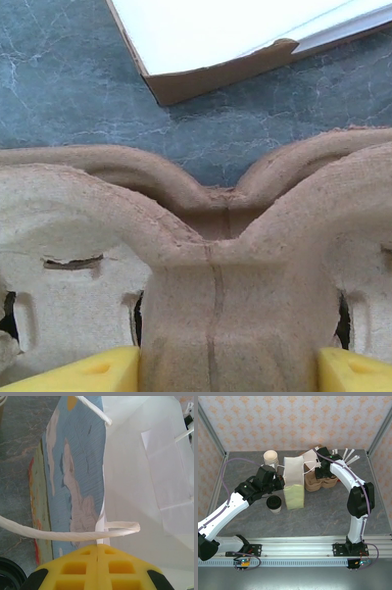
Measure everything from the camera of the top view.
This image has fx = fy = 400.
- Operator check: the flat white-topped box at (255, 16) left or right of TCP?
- Right
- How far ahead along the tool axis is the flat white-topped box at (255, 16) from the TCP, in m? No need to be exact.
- 0.11 metres
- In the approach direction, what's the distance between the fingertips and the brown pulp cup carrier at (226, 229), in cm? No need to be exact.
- 3 centimetres
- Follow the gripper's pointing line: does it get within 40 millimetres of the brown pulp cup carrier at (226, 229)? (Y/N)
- Y
